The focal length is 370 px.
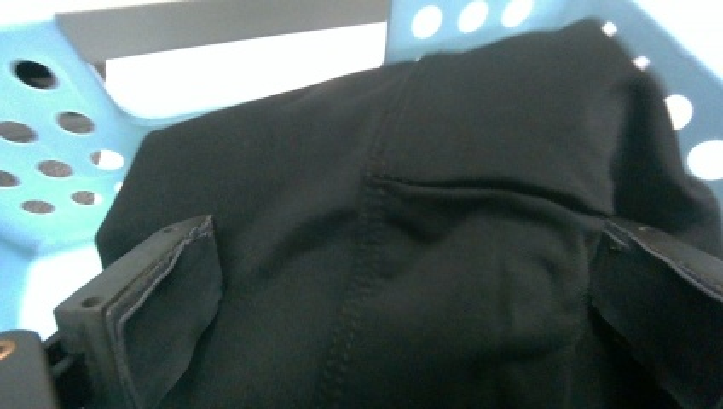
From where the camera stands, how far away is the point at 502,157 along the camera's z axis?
0.096 meters

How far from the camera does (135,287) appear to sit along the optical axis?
6.1cm

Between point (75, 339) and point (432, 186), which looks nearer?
point (75, 339)

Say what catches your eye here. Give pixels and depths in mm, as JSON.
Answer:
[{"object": "stitched black cloth", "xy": [444, 154], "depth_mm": 99}, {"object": "basket wall", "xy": [52, 196], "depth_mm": 121}]

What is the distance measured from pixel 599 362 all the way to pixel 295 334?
2.63 inches

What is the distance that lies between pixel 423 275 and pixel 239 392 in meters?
0.047

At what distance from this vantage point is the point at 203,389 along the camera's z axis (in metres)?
0.078

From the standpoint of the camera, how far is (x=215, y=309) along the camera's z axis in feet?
0.285

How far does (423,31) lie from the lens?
111 millimetres

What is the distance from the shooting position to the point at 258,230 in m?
0.097

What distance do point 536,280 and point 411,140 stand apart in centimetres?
4.7

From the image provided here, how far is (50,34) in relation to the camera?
0.278ft

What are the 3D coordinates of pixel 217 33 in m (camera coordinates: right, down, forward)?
(-0.037, -0.044, 0.095)

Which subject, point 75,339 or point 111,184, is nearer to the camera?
point 75,339

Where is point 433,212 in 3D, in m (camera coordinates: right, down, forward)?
(0.018, 0.002, 0.094)

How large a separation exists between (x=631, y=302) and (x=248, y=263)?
0.085 m

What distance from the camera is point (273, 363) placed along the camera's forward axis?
0.261 ft
